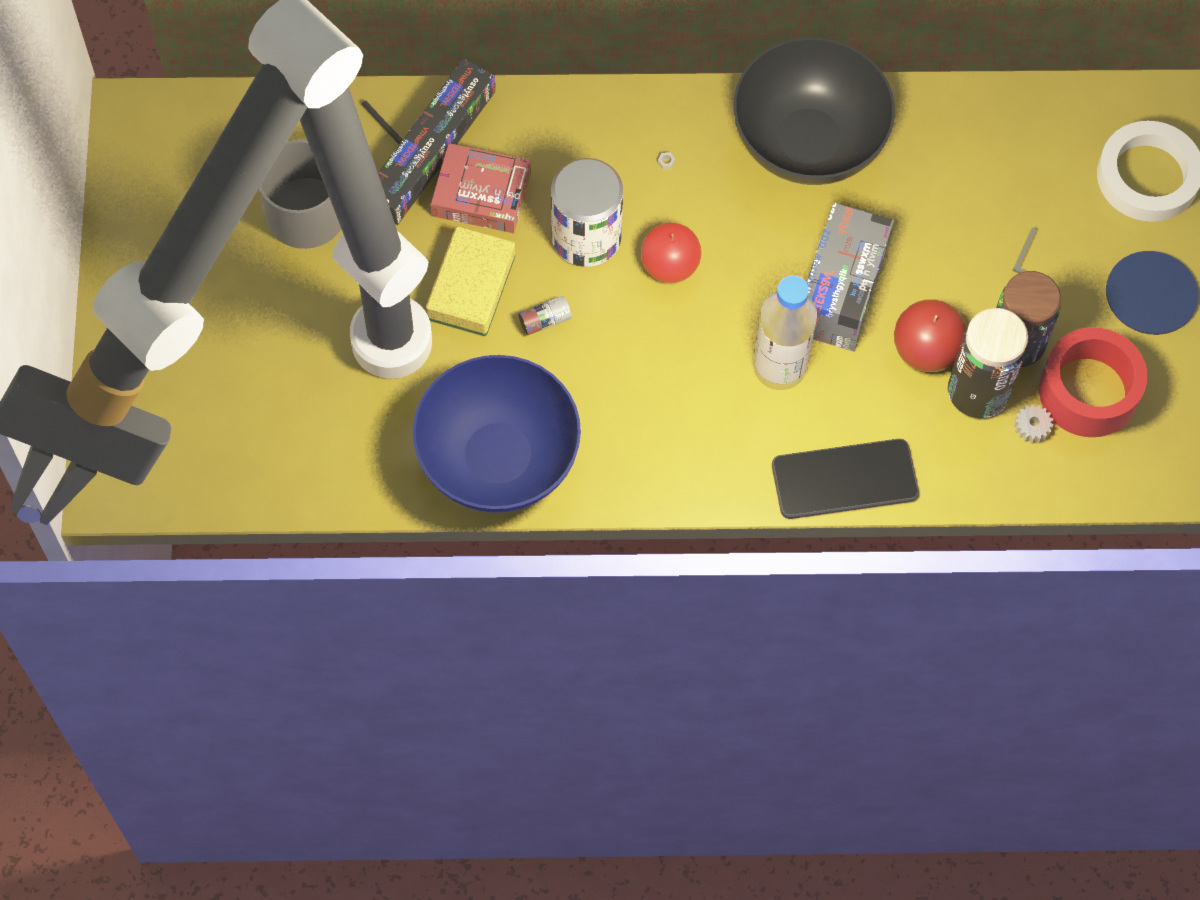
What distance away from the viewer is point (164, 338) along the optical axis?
86.94 inches

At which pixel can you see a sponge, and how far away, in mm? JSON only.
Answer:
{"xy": [471, 281], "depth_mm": 2748}

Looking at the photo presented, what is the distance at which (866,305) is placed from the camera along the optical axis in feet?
8.839

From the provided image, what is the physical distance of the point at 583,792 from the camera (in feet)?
9.869

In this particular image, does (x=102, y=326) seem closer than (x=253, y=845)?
Yes

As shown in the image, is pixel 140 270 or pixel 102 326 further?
pixel 102 326

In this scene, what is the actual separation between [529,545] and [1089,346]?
95.7 centimetres

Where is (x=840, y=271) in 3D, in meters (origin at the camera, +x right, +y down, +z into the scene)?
(0.246, -0.183, 2.708)

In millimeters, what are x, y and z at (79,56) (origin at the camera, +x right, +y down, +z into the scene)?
(-551, -417, 2798)

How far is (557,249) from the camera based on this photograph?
2.784m

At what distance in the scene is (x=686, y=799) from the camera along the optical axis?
3.042 meters

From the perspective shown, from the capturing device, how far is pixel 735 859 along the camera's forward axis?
3.279m

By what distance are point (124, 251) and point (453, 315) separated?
0.363 meters

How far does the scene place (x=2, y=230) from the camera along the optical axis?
7.870 ft

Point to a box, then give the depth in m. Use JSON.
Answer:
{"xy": [434, 136], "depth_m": 2.812}

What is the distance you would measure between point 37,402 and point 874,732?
3.284 feet

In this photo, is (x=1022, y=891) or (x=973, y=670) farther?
(x=1022, y=891)

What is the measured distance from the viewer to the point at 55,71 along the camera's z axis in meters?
2.662

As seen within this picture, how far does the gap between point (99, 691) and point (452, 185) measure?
25.33 inches
